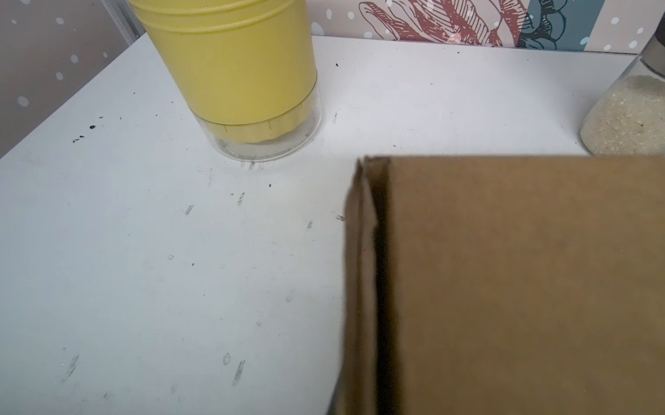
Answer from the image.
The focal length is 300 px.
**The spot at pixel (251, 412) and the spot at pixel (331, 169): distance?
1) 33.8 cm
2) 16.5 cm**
2

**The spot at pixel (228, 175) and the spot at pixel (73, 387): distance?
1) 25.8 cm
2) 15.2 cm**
2

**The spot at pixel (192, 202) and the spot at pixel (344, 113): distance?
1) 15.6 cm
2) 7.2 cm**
1

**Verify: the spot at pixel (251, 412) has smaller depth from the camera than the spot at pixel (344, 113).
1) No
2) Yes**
2

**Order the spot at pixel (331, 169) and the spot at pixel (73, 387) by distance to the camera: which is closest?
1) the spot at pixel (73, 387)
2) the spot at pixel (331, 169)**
1

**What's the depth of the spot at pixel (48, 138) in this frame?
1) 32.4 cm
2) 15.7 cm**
1

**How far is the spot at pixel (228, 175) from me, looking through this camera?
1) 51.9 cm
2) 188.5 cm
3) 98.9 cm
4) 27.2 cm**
4

